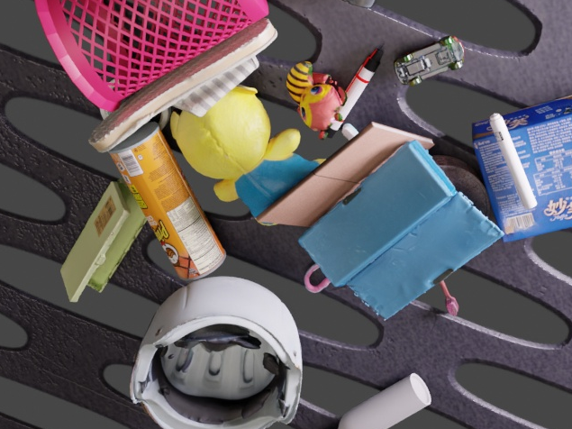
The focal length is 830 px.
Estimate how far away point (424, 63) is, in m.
1.03
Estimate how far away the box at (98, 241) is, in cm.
119.5
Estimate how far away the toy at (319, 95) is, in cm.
107.3
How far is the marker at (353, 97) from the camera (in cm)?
108.5
